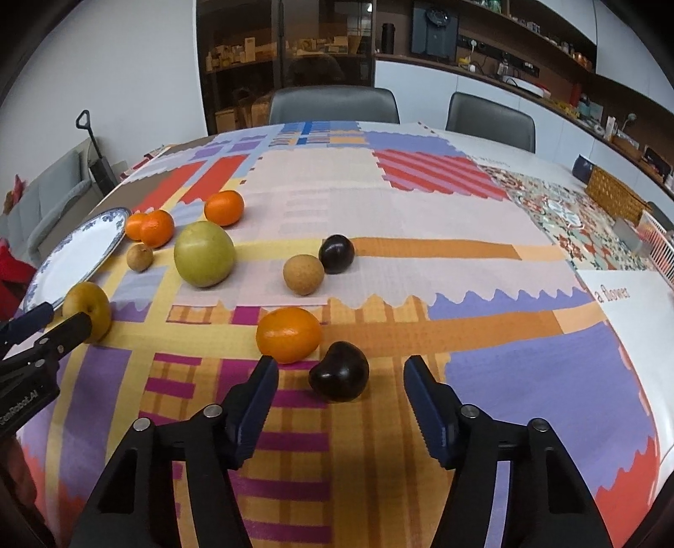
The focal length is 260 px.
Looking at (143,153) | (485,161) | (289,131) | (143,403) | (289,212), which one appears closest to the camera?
(143,403)

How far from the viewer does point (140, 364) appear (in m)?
0.132

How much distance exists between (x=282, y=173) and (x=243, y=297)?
0.715 ft

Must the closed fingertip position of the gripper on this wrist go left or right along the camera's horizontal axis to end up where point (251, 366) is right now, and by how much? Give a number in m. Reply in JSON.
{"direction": "left", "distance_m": 0.053}

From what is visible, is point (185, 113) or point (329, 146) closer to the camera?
point (329, 146)

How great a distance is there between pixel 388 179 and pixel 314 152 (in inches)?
6.09

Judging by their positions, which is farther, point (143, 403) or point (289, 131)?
point (289, 131)

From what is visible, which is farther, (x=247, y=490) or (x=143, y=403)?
(x=143, y=403)

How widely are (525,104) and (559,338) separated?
1437 mm

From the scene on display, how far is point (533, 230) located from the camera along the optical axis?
24.9 centimetres

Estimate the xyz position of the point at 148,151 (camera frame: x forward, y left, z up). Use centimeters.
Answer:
(124.4, 134.8, 97.7)

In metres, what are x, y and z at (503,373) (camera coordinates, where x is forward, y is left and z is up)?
(0.135, -0.102, -0.052)

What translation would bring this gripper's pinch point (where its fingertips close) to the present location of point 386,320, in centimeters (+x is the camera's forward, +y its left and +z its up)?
(3.4, -2.8, 1.8)

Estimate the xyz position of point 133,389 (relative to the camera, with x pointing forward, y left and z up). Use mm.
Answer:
(119, 135, -64)

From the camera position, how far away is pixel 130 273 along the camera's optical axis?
191 millimetres

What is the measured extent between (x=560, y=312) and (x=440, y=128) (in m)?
1.178

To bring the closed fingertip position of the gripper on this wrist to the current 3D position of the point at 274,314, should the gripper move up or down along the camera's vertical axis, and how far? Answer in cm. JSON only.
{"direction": "up", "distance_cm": 2.4}

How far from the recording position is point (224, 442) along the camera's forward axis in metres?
0.064

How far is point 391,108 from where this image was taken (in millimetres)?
602

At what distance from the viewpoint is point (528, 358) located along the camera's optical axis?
5.51 inches

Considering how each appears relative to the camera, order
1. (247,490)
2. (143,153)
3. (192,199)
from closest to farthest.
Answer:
(247,490) → (192,199) → (143,153)

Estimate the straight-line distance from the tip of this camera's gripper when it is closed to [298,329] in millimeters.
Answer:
28

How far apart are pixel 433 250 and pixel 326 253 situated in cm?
9.6

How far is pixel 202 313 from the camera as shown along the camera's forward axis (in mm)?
163

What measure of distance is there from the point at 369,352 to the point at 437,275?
0.284 feet

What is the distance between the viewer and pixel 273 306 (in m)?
0.169

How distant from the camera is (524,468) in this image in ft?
0.159
